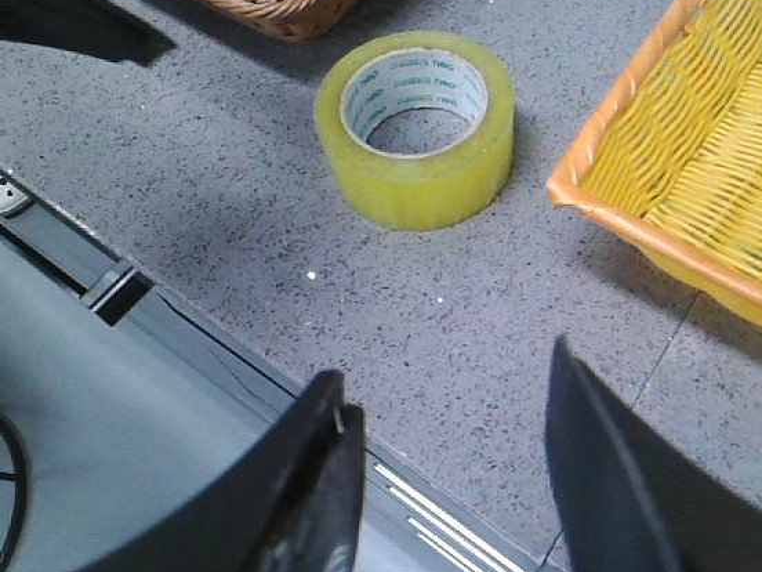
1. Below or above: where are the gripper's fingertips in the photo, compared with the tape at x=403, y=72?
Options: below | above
below
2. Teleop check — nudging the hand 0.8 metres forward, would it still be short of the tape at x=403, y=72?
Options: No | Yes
No
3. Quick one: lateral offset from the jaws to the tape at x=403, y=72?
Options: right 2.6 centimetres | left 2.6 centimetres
left 2.6 centimetres
